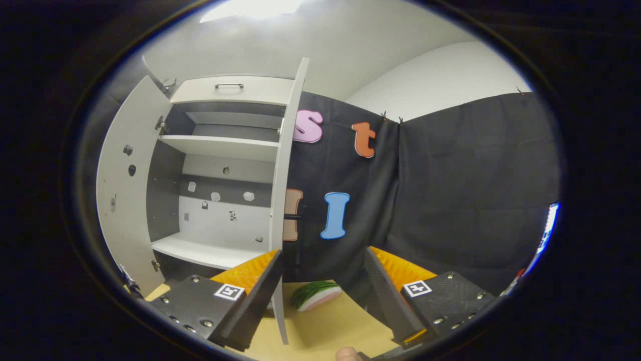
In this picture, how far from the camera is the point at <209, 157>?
61.1 cm
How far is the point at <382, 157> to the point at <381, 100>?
101.6 cm
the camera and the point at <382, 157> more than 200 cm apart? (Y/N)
N
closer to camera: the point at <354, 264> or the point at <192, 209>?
the point at <192, 209>
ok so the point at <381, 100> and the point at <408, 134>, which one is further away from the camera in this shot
the point at <381, 100>
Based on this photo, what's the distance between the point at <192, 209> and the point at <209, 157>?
28.9 cm
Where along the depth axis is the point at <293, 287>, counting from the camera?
68.9 cm
